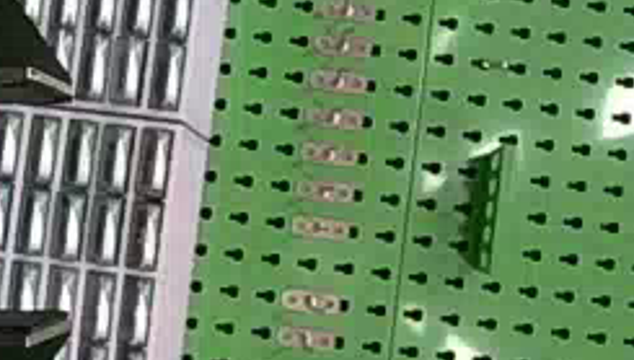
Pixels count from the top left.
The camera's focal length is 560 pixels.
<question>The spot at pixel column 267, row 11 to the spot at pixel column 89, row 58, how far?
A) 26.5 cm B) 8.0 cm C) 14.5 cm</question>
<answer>A) 26.5 cm</answer>
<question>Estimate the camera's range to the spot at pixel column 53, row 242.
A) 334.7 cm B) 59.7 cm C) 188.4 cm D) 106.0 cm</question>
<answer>B) 59.7 cm</answer>
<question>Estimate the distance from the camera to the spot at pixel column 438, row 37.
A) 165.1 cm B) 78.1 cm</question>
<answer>B) 78.1 cm</answer>
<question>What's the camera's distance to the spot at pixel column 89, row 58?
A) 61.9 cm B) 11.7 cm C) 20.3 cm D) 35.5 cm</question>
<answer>A) 61.9 cm</answer>
